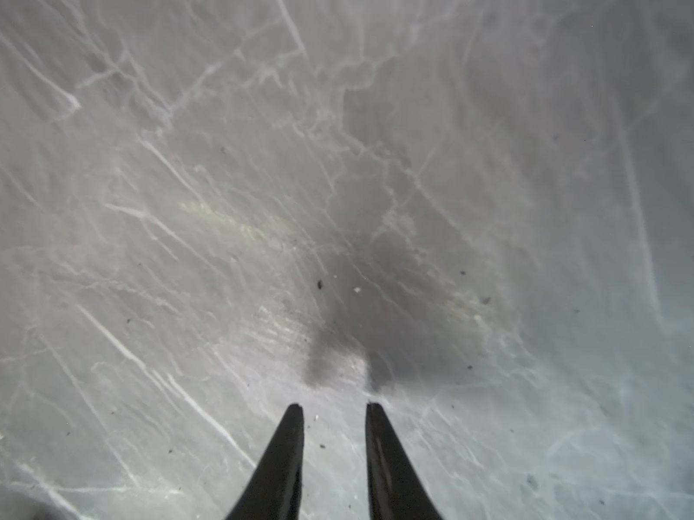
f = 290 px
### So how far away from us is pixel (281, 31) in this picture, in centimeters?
7.3 centimeters

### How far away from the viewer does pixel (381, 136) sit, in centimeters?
8.0 centimeters

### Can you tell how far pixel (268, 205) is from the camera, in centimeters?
8.8 centimeters

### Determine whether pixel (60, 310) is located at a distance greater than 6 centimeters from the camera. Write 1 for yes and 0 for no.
1

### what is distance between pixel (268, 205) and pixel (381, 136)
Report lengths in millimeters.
38 millimeters

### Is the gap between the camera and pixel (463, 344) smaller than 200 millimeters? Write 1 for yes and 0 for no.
1

